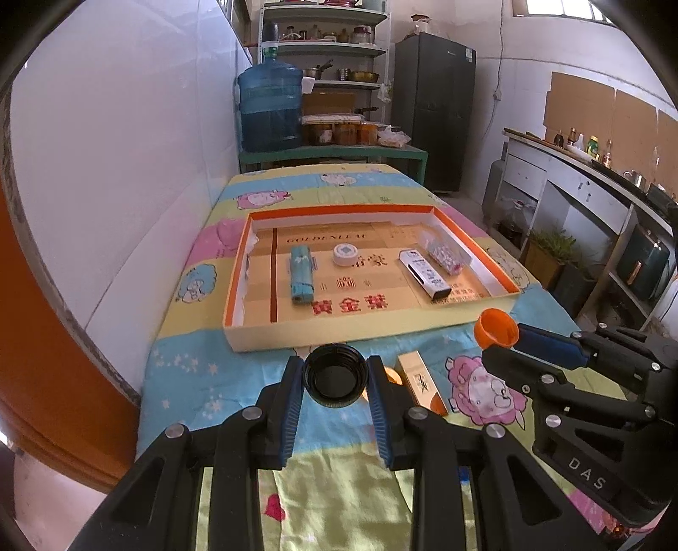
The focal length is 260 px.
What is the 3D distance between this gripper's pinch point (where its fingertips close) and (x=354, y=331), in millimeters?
87

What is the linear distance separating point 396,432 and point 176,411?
18.0 centimetres

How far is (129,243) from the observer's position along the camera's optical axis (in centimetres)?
19.3

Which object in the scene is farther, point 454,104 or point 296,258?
point 454,104

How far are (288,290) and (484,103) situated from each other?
249.5 cm

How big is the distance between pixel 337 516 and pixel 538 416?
0.127 meters

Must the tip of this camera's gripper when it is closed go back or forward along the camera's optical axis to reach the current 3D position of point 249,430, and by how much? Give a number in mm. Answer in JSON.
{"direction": "back", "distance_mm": 64}

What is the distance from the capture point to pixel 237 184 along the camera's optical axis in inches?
23.33

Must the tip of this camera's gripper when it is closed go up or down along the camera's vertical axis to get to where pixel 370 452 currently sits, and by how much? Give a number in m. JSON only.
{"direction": "down", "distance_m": 0.071}

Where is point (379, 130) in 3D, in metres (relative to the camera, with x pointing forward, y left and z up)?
(0.990, -0.198, 0.745)

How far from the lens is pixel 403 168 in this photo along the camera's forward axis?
77.68 inches

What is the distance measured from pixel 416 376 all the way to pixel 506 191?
5.225 ft

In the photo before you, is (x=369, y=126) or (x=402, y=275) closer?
(x=402, y=275)

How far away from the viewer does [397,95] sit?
1.641m

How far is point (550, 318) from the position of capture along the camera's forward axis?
0.819 feet

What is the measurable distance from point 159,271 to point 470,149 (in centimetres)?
255.6

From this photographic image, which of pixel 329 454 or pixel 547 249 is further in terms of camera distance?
pixel 547 249

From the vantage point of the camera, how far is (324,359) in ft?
0.395

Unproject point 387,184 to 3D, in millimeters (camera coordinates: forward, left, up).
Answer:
(583, -125, 272)

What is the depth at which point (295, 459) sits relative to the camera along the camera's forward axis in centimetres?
14.8

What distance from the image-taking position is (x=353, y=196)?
0.498 meters

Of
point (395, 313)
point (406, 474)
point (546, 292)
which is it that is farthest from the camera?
point (546, 292)

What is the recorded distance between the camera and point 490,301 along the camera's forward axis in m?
0.228

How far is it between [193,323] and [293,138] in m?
0.940

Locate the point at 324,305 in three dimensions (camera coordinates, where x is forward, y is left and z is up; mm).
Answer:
(257, 11, -9)

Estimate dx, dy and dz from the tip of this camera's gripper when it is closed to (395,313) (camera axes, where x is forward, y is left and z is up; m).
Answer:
(0.080, -0.049, 0.020)

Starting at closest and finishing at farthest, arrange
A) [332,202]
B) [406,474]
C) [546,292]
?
[406,474] < [546,292] < [332,202]
